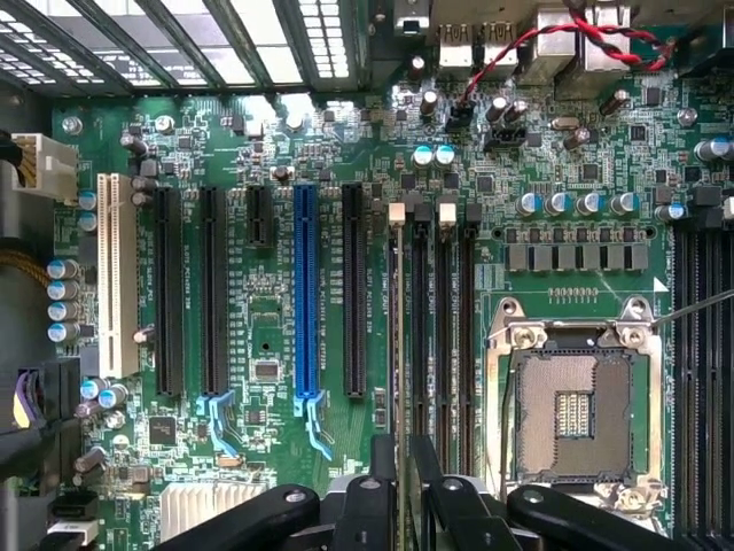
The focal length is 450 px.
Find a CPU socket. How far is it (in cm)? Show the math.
Pixel: (574, 414)
Edges: (486, 406), (662, 404)
Size in pixels = √((662 - 486)² + (406 - 404)²) = 176 px
Physical size ≈ 7.7 cm
Depth = focal length × physical size / size in pixels = 450 × 7.7 / 176 = 19.7 cm
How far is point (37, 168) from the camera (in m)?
0.177
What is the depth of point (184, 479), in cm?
20.2
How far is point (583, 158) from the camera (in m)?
0.196
